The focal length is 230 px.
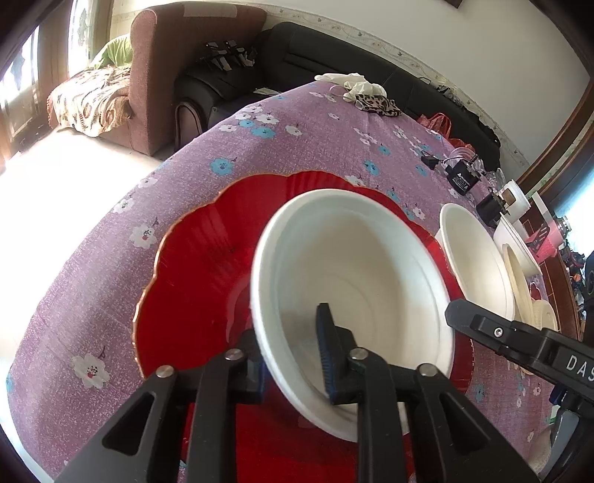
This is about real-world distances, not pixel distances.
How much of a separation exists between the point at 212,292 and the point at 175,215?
0.217ft

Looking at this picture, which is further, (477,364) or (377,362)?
(477,364)

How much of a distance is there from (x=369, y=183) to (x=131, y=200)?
0.248m

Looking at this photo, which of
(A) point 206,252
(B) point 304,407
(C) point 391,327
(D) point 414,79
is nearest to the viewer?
(B) point 304,407

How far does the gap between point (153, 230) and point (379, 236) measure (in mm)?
152

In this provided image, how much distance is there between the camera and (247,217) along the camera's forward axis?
5.34 inches

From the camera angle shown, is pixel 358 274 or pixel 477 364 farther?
pixel 477 364

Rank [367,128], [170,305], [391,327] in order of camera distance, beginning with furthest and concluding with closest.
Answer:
[367,128] → [391,327] → [170,305]

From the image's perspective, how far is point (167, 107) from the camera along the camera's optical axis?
0.914 metres

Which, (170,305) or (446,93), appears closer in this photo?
(170,305)

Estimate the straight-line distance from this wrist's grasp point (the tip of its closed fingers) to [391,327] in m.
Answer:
0.069

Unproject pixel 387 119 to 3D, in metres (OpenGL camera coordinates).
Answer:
(0.211, 0.304, -0.435)

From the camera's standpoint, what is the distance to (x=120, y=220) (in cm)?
13.1

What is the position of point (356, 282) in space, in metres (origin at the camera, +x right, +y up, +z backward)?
(0.039, -0.021, -0.147)

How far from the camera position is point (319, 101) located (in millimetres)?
336

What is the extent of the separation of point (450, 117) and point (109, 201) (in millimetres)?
2062

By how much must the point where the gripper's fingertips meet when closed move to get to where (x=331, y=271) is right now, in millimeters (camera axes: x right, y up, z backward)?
(22, 22, -9)

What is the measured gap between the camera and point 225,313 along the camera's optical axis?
12.6 centimetres

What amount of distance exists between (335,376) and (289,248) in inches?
2.38

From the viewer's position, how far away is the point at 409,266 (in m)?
0.143

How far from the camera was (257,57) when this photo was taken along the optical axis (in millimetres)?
1061

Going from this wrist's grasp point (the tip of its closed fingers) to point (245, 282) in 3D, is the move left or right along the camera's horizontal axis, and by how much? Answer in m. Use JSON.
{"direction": "left", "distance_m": 0.033}

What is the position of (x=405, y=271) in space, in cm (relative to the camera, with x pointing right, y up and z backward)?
(7.5, -1.5, -14.5)

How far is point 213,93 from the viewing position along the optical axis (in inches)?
34.13

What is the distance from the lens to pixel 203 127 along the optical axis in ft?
3.333

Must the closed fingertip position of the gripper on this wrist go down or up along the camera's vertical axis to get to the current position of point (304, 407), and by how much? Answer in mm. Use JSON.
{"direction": "down", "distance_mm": 18}

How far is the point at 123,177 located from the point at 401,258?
4.669 ft
